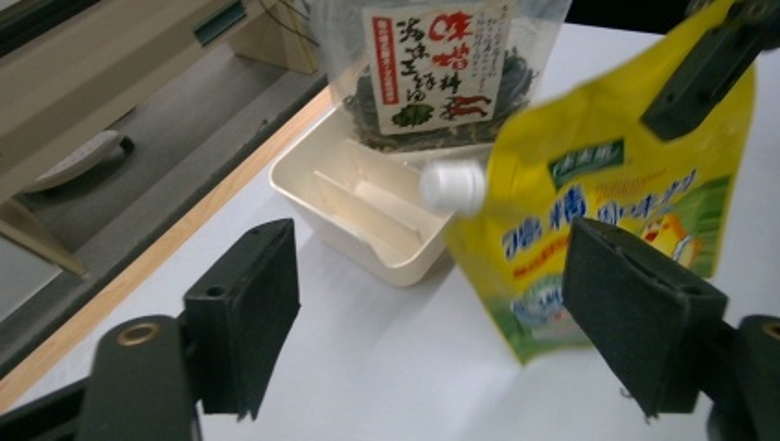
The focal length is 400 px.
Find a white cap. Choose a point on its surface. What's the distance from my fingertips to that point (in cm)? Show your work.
Where the fingertips would meet: at (424, 246), depth ≈ 11.4 cm
White cap: at (453, 180), depth ≈ 15.9 cm
Forward = object depth − fingertip depth = 15.9 − 11.4 = 4.5 cm
Right of the fingertips ≈ 1.5 cm
Down from the fingertips ≈ -2.3 cm
Straight-line distance = √(forward² + right² + down²) = √(4.5² + 1.5² + (-2.3)²) = 5.3 cm
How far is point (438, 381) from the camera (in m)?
0.29
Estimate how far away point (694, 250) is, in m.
0.22
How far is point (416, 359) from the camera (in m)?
0.31
